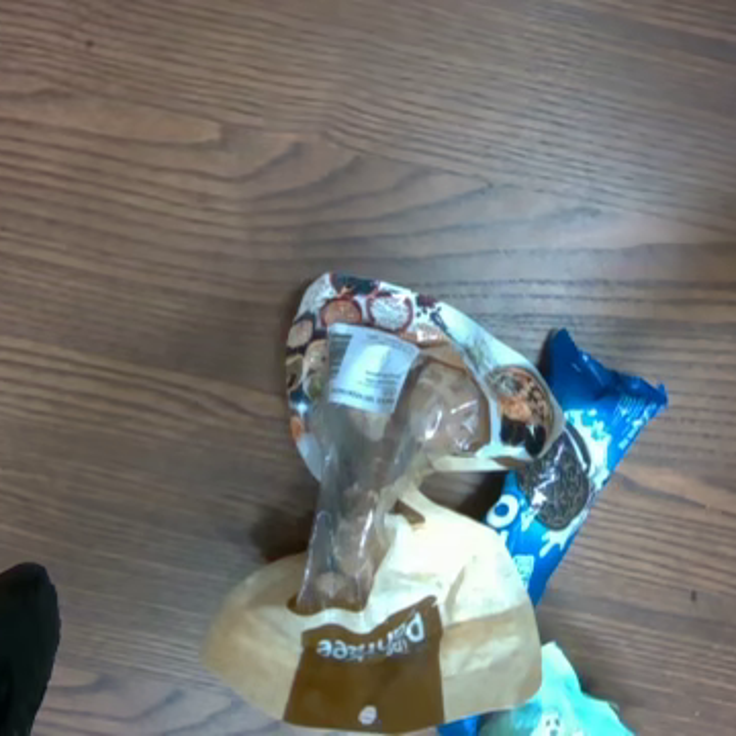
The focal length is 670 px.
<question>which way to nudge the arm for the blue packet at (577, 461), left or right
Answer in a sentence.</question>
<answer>From the hand's current position, the blue packet at (577, 461) is to the right.</answer>
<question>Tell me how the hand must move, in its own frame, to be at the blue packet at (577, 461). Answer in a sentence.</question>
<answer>In the end effector's own frame, reaching the blue packet at (577, 461) takes a move of 80 millimetres to the right, 94 millimetres down and 178 millimetres forward.</answer>
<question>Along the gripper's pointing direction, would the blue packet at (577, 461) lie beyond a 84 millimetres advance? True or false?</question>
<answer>true</answer>
